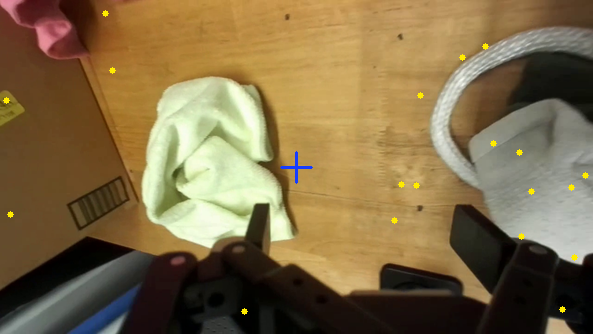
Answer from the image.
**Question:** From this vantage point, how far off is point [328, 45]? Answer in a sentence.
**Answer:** That's 27cm.

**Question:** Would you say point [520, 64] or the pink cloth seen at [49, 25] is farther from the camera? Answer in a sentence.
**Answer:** The pink cloth seen at [49, 25] is further away.

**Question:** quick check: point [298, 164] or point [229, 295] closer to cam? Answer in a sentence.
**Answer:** Point [229, 295] is in front.

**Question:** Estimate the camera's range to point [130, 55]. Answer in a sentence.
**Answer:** It's about 37cm away.

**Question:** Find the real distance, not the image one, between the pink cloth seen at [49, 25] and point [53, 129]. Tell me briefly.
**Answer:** 11cm

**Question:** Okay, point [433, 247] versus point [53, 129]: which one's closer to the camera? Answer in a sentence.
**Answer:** Point [433, 247] is the nearer one.

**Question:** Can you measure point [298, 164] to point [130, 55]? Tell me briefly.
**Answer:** roughly 22cm

